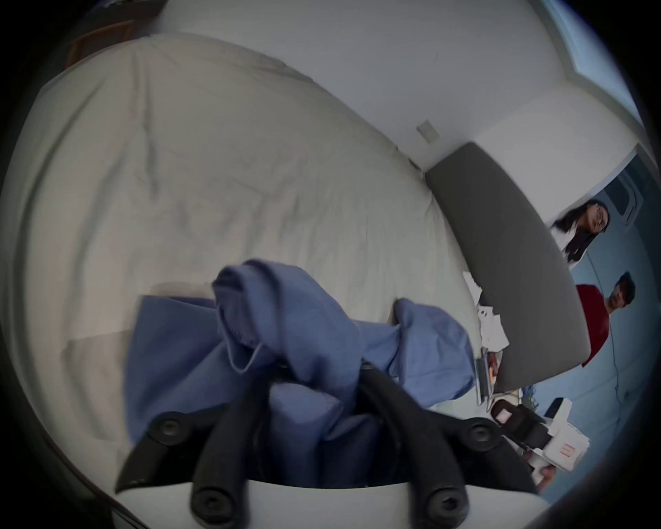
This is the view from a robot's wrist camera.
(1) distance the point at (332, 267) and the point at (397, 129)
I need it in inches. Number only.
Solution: 50.4
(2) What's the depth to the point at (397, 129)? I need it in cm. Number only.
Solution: 103.8
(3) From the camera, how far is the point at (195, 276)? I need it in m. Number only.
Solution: 0.127
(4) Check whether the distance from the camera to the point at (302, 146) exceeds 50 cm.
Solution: No
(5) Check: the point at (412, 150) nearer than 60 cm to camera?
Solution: No
